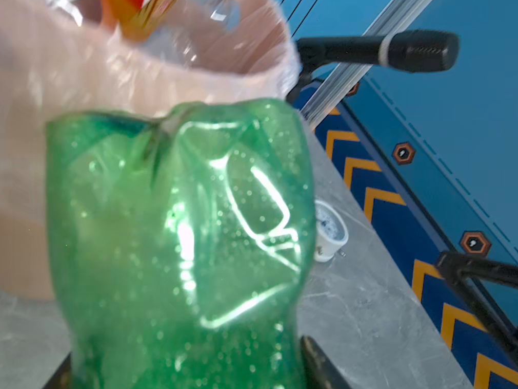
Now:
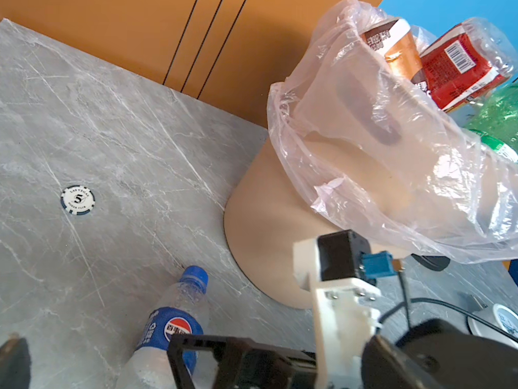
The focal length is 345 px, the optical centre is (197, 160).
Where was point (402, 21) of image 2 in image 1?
out of view
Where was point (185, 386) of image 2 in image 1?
out of view
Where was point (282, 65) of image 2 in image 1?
out of view
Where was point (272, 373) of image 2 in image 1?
moved
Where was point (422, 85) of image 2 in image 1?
out of view
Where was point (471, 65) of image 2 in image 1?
out of view
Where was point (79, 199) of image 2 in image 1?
out of view
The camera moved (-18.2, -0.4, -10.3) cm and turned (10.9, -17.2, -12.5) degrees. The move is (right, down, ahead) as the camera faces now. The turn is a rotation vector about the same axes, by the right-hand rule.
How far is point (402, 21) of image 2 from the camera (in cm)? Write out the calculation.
In image 1: out of view, so can't triangulate
Estimated depth: about 29.6 cm
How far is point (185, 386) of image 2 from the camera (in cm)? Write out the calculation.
In image 1: out of view, so can't triangulate
Estimated depth: about 22.7 cm
